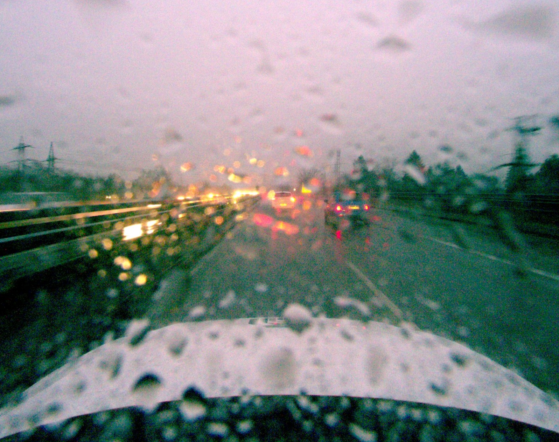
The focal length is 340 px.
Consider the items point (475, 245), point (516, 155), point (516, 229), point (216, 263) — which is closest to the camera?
point (216, 263)

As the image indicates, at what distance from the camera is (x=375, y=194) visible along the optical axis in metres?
13.8

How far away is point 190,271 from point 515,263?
21.3 ft

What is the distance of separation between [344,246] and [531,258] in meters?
6.91

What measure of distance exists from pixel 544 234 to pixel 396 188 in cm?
487

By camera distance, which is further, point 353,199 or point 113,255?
point 353,199

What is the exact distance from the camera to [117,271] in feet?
20.1

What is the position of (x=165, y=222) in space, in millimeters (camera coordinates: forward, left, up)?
(8964, 3032, -14)

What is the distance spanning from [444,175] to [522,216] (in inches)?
968

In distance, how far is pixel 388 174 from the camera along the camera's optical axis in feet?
44.2

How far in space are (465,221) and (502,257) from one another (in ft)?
30.7

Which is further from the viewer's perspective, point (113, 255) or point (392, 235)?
point (392, 235)

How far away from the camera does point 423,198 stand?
2515cm

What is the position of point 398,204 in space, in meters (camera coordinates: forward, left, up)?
(13.59, -4.71, 0.71)

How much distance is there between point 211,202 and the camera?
21703mm

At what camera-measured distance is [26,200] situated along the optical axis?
47.0 ft

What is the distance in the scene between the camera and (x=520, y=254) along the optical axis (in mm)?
7981

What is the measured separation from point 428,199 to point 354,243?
13.2 metres

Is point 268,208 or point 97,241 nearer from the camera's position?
point 97,241

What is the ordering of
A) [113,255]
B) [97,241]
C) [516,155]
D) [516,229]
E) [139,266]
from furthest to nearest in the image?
[516,155]
[516,229]
[97,241]
[139,266]
[113,255]

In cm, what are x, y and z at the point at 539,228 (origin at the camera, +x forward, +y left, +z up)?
(1177, -875, -20)

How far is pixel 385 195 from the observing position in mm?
13821

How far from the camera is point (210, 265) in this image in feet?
23.1
